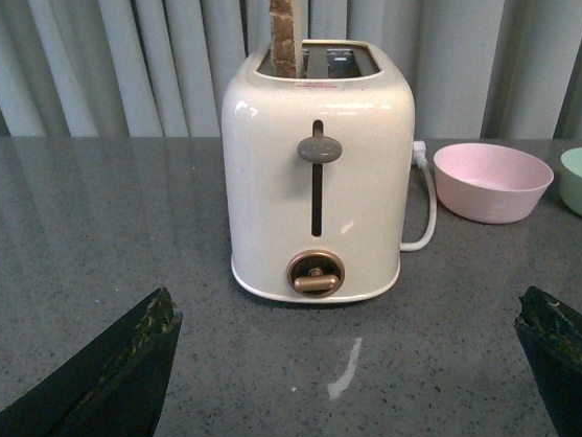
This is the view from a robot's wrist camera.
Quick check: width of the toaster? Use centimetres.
11.8
